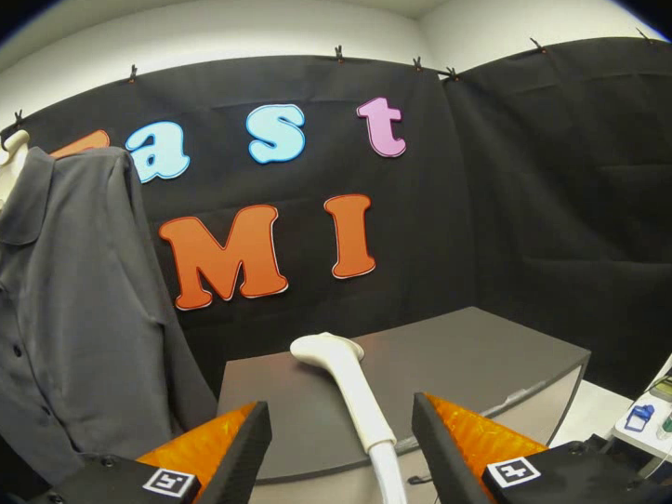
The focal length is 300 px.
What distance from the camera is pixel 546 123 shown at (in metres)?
0.90

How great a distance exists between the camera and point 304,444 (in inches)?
10.15

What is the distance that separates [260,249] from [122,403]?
780mm

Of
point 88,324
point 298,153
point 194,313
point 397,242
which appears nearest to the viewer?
point 88,324

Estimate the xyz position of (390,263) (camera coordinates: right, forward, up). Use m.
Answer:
(0.214, 1.173, -0.050)

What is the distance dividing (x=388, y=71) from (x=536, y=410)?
59.78 inches

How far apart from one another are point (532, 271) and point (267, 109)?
49.02 inches

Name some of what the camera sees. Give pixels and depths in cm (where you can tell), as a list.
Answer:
- white plastic steamer wand (355,391): 32.2 cm
- grey collared shirt (60,306)
- cream dummy (5,180)

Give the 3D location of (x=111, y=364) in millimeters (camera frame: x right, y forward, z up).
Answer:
(-251, 246, -133)

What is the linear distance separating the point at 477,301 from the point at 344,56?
4.775 ft

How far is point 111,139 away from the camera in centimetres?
78.4

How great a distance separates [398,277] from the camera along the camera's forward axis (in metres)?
1.18

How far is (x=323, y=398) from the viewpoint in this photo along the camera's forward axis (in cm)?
34.9

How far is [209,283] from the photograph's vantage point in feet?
3.08

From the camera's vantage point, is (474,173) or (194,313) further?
(474,173)

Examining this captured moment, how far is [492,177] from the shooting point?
116.7 centimetres

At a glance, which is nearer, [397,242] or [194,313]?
[194,313]

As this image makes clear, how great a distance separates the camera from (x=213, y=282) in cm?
94.4
